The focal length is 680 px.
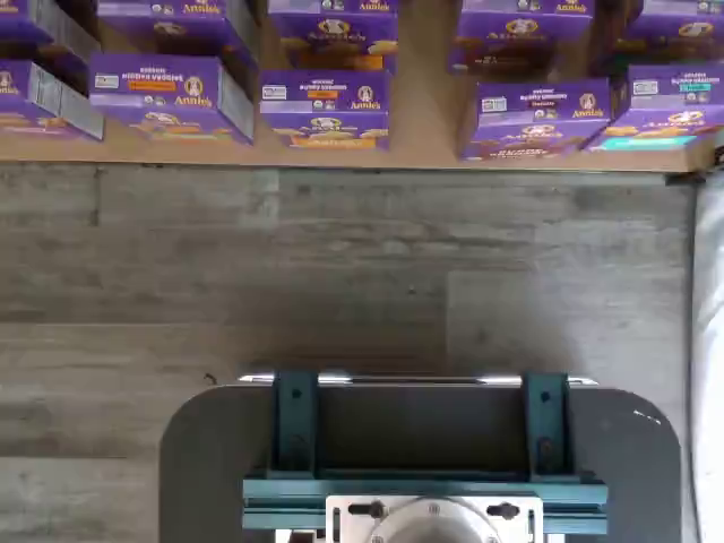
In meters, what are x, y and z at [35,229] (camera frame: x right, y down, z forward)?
(-0.491, -0.080, 1.004)

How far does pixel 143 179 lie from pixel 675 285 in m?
0.78

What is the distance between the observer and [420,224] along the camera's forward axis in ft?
3.23

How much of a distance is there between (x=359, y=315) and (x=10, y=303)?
0.51m

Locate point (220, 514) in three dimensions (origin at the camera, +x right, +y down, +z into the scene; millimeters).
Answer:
(-148, 225, 671)

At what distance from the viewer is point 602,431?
25.90 inches

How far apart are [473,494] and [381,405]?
125 mm

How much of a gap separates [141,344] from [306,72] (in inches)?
19.40

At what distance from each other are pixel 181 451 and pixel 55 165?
0.54 meters

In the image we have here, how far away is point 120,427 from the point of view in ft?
3.29

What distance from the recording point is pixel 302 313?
3.252 ft

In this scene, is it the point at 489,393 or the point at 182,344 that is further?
the point at 182,344

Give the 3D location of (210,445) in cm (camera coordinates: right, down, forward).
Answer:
(-15.8, 15.8, 67.1)

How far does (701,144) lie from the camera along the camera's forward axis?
2.976ft

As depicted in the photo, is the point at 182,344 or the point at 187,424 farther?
the point at 182,344

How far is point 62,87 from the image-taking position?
31.97 inches

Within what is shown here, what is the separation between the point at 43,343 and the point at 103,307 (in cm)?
10.3

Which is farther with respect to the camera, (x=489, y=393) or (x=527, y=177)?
(x=527, y=177)

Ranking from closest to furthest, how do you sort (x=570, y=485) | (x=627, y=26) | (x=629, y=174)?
1. (x=570, y=485)
2. (x=627, y=26)
3. (x=629, y=174)

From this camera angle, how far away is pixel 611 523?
0.66 metres

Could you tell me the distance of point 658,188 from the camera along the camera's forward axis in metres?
0.97

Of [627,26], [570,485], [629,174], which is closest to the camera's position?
[570,485]

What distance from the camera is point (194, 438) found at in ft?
2.20
